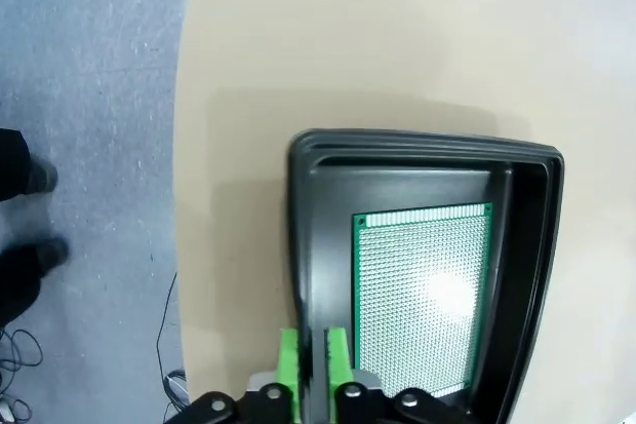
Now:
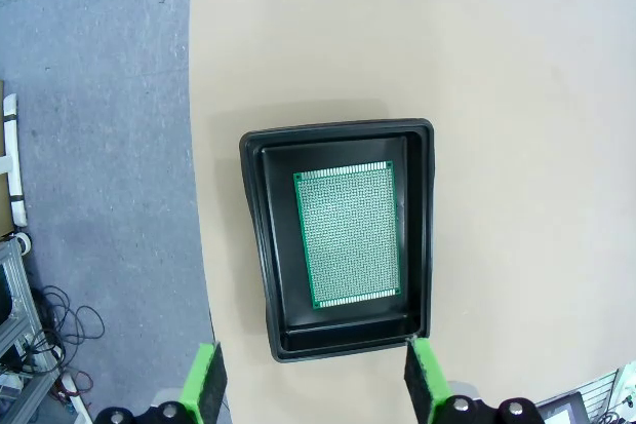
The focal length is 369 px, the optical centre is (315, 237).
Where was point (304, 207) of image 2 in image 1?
[363, 267]
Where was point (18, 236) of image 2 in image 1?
out of view
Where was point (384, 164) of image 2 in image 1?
[481, 208]
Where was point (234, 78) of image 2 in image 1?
[265, 38]
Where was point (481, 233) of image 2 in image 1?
[559, 297]
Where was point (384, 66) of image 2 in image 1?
[488, 61]
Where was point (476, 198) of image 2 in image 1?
[562, 254]
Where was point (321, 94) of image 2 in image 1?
[405, 88]
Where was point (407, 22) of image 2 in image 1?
[514, 8]
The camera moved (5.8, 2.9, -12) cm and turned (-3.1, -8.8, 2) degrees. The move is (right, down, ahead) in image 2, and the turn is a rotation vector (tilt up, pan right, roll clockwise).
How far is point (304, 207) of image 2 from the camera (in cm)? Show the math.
Same point in image 1: (363, 267)
Lens distortion: small
Corrected for the turn = (363, 267) rotated by (3.1, 8.8, -2) degrees = (423, 245)
Shift in x = 423 - 304 = 119 px
Pixels from centre = 423 - 315 = 108 px
Depth = (focal length * move right - pixels from centre * move ahead) / shift = (369 * 5.8 - 108 * (-12)) / 119 = (2140.2 - (-1296)) / 119 = 3436.2 / 119 = 28.9 cm
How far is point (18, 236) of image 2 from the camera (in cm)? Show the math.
Same point in image 1: out of view, so can't triangulate
Depth by eye: about 102.9 cm
